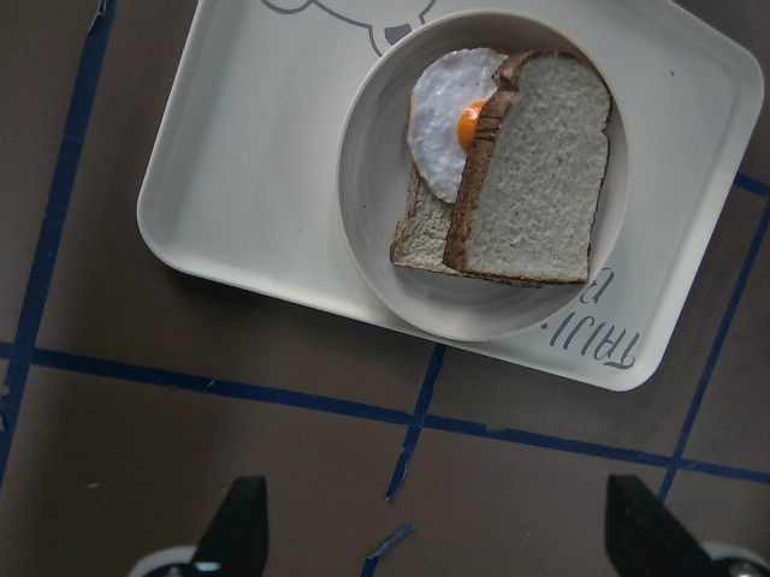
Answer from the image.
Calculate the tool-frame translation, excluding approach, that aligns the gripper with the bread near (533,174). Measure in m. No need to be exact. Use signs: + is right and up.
(0.07, 0.11)

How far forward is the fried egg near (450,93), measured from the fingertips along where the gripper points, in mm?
173

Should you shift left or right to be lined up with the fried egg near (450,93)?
right

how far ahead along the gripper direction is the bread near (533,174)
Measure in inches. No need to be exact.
6

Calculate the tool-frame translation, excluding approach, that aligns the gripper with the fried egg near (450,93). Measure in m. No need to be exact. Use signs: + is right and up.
(0.02, 0.15)

